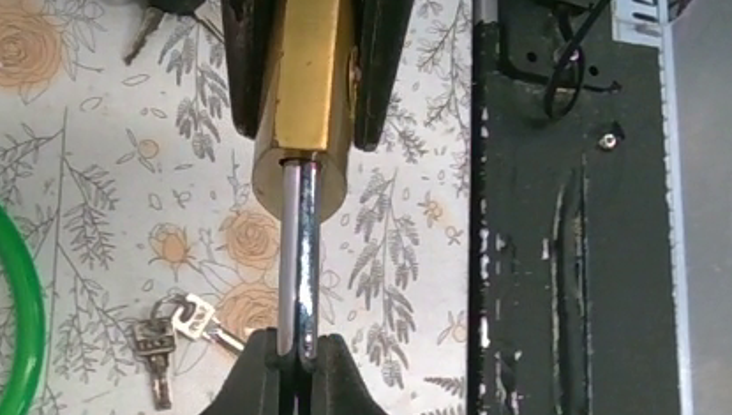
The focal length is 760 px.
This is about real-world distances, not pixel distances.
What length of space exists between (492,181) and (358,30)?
284mm

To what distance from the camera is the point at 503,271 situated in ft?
1.322

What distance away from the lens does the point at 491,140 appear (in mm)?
420

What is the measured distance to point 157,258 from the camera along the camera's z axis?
34.2cm

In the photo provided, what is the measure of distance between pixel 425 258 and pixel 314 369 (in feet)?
0.902

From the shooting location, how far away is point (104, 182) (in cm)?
34.2

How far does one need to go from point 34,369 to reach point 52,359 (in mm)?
13

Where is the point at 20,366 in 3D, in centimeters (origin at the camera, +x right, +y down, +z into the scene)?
(-14.3, 6.6, 30.0)

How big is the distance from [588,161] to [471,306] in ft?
0.367

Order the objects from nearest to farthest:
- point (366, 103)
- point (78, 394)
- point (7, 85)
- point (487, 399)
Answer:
point (366, 103)
point (78, 394)
point (7, 85)
point (487, 399)

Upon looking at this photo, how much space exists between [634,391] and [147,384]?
0.832 feet

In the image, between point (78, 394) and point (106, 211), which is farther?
point (106, 211)

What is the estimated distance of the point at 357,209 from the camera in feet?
1.259

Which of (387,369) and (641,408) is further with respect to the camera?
(641,408)

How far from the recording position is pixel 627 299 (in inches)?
16.62

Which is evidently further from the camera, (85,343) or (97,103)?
(97,103)

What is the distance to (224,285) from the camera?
1.147ft

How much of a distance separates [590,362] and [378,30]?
12.30 inches

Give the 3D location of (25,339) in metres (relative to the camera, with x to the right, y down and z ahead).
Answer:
(-0.142, 0.055, 0.304)

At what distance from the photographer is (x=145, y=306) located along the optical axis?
1.097ft

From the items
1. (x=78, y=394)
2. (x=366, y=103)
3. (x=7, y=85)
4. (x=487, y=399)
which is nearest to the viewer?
(x=366, y=103)

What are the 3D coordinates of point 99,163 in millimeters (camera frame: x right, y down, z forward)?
(-123, -20, 344)

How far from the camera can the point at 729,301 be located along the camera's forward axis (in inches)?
17.64
